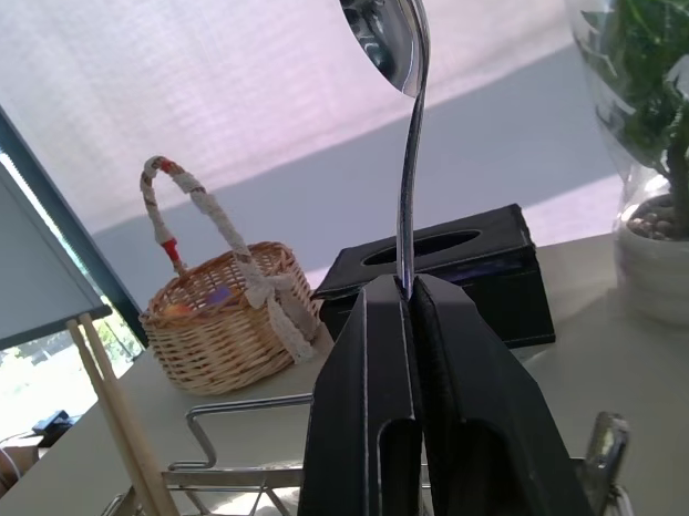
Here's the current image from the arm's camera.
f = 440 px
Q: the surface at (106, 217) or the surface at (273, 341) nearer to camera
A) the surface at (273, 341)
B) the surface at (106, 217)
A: A) the surface at (273, 341)
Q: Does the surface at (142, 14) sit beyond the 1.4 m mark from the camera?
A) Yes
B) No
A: B) No
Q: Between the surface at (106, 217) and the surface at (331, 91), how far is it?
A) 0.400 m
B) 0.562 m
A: B) 0.562 m
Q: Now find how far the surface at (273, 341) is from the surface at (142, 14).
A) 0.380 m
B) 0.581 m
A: B) 0.581 m
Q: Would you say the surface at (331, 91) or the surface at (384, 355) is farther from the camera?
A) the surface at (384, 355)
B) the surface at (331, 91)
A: B) the surface at (331, 91)
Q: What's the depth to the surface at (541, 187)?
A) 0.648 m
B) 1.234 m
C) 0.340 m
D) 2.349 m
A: A) 0.648 m
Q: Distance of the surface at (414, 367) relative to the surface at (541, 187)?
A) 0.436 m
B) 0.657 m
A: B) 0.657 m
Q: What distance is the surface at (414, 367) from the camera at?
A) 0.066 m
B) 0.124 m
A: A) 0.066 m
